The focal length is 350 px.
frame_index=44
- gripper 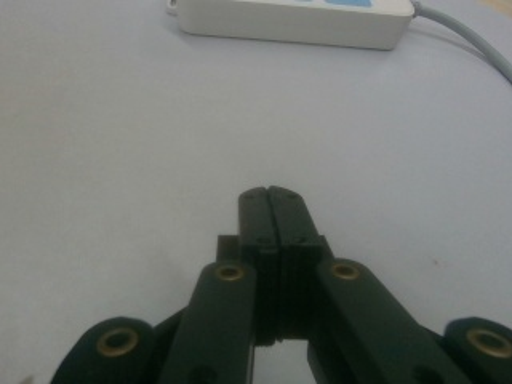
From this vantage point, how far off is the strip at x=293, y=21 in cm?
24.1 cm

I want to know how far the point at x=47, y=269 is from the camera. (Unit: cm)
14.4 cm

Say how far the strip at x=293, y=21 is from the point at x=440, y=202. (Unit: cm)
15.1 cm

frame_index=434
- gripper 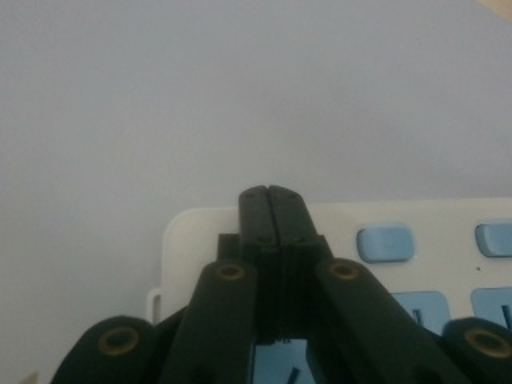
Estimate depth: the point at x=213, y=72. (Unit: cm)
17.3 cm

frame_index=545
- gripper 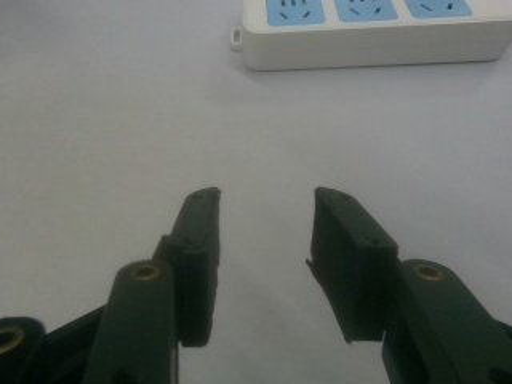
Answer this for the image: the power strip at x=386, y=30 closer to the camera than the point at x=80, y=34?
yes

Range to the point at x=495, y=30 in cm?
21.1 cm

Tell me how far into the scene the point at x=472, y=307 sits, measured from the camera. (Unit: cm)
6.1 cm

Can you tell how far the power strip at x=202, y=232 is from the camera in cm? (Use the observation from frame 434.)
11.8 cm

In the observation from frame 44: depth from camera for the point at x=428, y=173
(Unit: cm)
20.8 cm

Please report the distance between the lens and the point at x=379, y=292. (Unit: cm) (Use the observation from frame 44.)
6.7 cm

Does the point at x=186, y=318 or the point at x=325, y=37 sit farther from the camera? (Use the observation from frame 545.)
the point at x=325, y=37

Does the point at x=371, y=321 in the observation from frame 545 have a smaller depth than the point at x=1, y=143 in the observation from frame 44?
yes

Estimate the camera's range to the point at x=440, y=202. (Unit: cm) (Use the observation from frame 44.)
19.8 cm

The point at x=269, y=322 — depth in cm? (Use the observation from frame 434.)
8.1 cm

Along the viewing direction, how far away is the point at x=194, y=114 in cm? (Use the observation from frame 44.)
20.5 cm

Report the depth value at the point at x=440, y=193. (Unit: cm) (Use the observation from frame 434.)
16.4 cm

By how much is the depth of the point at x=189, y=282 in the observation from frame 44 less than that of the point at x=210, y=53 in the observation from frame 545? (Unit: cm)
9.0 cm

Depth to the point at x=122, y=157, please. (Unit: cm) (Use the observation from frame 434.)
15.4 cm

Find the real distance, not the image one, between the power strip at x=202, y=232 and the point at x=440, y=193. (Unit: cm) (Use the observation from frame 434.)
11.3 cm

